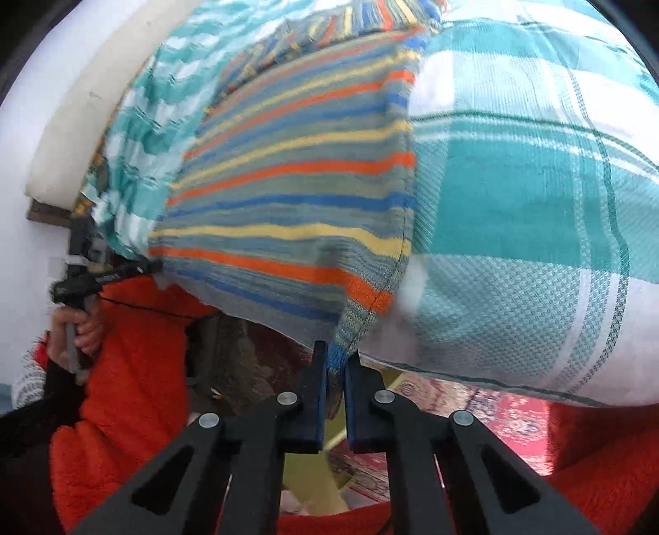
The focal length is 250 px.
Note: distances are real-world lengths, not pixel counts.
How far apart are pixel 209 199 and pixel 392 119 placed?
0.701 ft

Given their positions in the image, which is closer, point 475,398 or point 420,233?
point 420,233

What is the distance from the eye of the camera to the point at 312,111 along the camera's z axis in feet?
0.620

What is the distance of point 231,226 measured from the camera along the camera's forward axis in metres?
0.223

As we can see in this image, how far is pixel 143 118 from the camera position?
0.445m

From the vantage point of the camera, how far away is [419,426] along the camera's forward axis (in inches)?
2.48

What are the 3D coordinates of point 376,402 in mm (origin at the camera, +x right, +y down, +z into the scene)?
(14, 38, 75)

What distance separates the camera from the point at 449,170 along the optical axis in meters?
0.119

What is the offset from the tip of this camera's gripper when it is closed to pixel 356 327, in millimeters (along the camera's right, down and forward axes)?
(9, -18, -17)

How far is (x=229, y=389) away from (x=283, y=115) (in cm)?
97.1

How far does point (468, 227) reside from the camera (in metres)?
0.109

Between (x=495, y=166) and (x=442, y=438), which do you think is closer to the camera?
(x=442, y=438)

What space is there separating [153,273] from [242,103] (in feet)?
0.901

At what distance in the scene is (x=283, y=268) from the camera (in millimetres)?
179

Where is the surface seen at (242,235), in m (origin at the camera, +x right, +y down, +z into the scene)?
(-0.078, -0.043, 0.212)

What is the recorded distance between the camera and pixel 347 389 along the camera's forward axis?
8.5 centimetres

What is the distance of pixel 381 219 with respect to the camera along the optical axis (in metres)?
0.132

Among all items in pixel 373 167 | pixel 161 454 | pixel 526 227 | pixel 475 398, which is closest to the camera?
pixel 161 454

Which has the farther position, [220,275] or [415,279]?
[220,275]

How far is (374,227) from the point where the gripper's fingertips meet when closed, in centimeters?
7.0

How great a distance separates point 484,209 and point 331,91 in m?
0.172

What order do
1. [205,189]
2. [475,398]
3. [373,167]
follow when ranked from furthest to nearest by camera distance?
[475,398], [205,189], [373,167]

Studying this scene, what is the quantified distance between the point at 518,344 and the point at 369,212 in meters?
0.105

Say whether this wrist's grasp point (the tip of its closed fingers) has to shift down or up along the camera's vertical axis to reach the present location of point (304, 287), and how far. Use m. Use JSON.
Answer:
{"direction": "up", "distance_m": 0.035}

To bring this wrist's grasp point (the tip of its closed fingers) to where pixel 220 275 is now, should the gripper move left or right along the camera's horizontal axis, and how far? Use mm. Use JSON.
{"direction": "left", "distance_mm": 106}

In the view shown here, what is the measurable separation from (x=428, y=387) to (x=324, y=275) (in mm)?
522

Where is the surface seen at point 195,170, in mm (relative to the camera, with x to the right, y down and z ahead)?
(-194, -160, 297)
